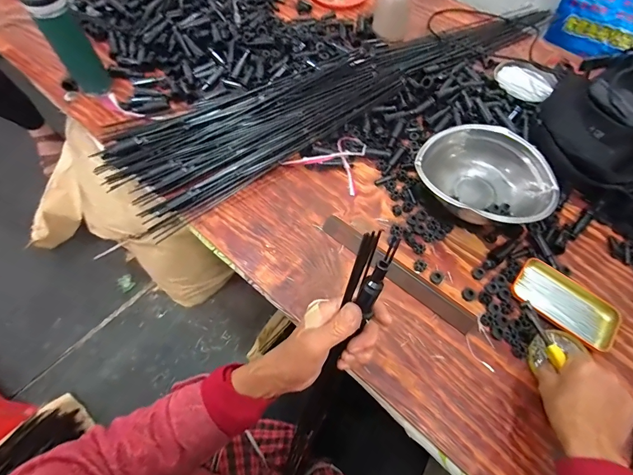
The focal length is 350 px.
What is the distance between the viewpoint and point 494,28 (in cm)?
86.9

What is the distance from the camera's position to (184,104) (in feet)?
2.299

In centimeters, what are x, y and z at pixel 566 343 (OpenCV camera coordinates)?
(36.0, 15.1, 48.9)

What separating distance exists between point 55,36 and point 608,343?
3.283 feet

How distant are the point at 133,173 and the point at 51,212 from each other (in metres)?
0.897

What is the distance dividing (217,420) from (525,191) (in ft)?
1.798

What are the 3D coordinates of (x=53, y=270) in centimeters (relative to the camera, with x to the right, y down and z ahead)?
(-100.9, 12.5, 140.9)

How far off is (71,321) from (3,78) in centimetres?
104.8

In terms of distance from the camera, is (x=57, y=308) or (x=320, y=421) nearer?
(x=320, y=421)

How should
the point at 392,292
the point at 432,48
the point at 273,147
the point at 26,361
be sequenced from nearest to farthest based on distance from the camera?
1. the point at 392,292
2. the point at 273,147
3. the point at 432,48
4. the point at 26,361

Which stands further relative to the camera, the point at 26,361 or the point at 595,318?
the point at 26,361

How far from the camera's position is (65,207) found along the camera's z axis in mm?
1289

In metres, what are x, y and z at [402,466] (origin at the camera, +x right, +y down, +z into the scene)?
(0.155, 0.405, 0.631)

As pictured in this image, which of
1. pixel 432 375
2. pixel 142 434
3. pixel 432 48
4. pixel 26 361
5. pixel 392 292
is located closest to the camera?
pixel 142 434

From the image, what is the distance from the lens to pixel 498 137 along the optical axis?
0.560m

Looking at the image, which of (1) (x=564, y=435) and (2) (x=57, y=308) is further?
(2) (x=57, y=308)

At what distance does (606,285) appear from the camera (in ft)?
1.767

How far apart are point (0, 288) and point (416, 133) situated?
1.623 metres

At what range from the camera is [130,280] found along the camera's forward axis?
4.509ft

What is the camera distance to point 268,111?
25.44 inches

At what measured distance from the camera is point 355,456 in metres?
0.676

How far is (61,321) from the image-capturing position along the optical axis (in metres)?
1.312

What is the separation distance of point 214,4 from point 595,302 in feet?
3.166
